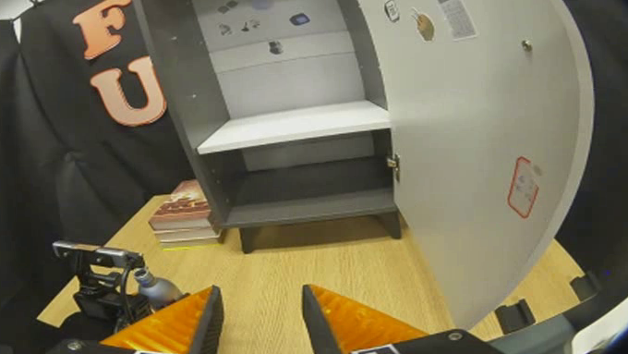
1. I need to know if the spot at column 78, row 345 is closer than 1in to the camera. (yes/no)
no
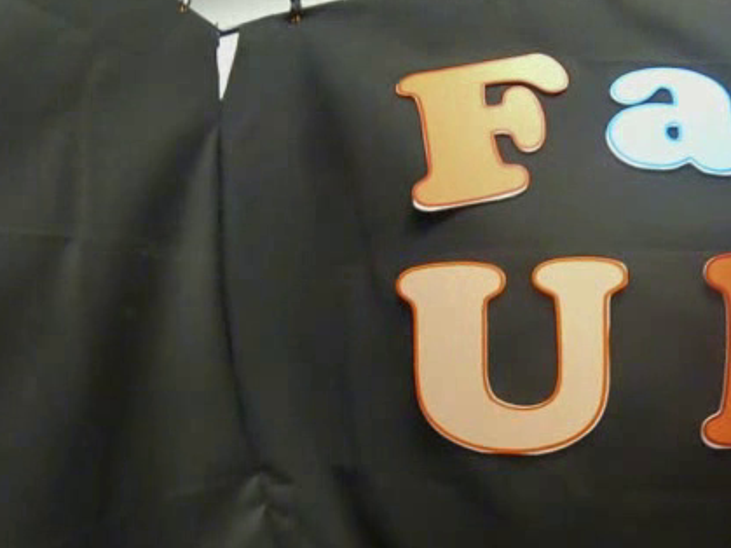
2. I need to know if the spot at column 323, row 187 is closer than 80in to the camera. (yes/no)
yes
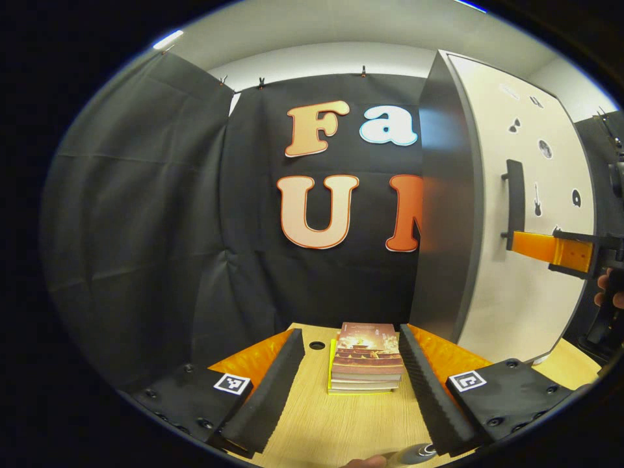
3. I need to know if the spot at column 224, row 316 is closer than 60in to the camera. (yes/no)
yes
